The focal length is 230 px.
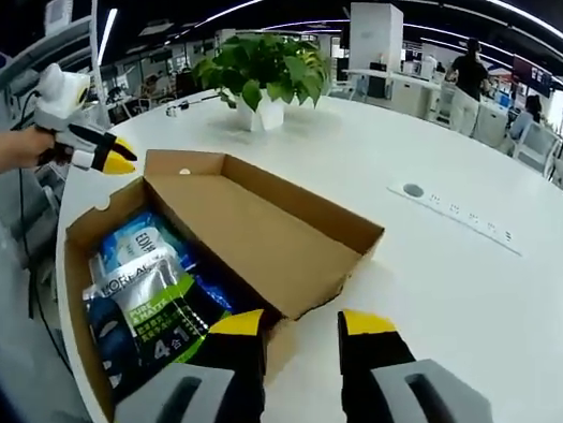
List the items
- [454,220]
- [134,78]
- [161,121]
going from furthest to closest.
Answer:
[134,78] → [161,121] → [454,220]

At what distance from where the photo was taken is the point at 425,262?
9.59 inches

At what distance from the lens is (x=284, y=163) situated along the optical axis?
46.2 cm

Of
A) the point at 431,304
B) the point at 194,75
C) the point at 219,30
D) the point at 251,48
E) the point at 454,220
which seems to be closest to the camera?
the point at 431,304

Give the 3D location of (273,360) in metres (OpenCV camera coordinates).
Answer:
(-0.010, 0.139, 0.179)

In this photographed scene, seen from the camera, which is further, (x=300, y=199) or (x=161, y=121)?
(x=161, y=121)

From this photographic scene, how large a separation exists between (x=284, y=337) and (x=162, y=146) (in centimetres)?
66.4

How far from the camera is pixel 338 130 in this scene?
60.3 cm

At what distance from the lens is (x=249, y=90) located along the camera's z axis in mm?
461

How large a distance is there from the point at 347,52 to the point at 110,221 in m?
6.055

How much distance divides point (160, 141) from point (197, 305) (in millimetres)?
700

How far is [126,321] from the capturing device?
14.1 centimetres

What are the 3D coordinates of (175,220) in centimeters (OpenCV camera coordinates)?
(-11.8, 1.0, 23.1)

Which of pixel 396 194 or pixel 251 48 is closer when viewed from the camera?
pixel 396 194

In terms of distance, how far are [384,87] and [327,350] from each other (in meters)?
5.044

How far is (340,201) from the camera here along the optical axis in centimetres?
35.3

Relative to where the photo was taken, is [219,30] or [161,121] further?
[219,30]

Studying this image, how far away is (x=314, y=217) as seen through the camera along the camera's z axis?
0.285 meters

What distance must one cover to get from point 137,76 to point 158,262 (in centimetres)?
686.8

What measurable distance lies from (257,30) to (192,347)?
7590 mm

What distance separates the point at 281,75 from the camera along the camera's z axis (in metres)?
0.489

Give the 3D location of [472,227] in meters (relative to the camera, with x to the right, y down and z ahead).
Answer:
(0.316, 0.026, 0.277)

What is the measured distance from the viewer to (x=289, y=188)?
0.308 m
